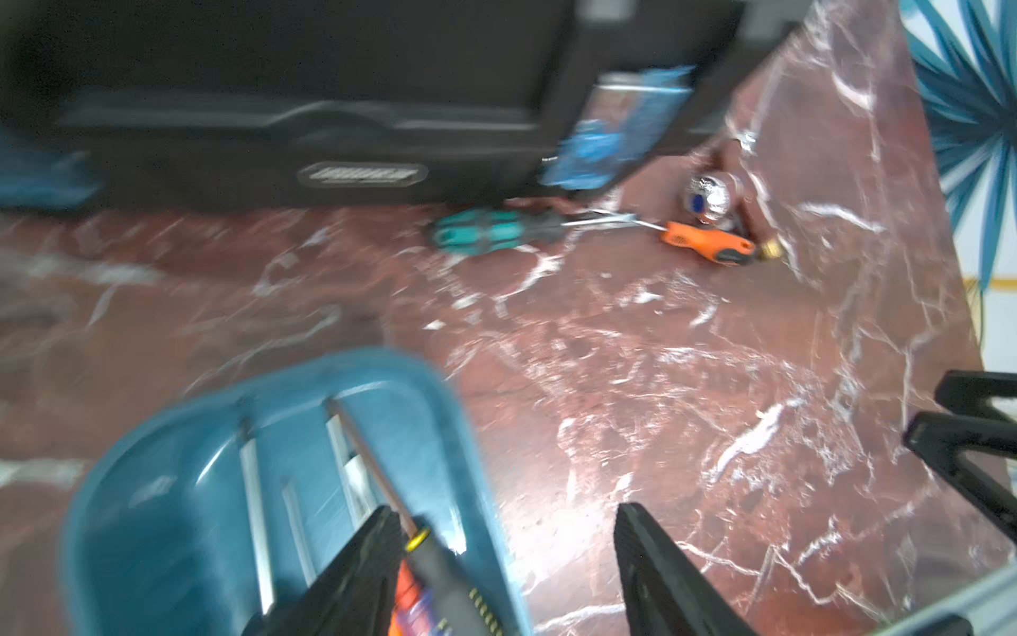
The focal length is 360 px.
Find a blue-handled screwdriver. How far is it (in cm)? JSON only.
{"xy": [482, 230], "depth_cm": 23.9}
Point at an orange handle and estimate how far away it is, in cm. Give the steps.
Location: (722, 246)
Edges: (667, 229), (751, 257)
Apparent span = sqrt((751 - 667)^2 + (257 - 229)^2) = 89 px
True span: about 8.0 cm
Depth = focal length * true span / apparent span = 360 * 8.0 / 89 = 32.4 cm
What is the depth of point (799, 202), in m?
0.37
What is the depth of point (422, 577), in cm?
21.1
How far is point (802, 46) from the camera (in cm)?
40.3
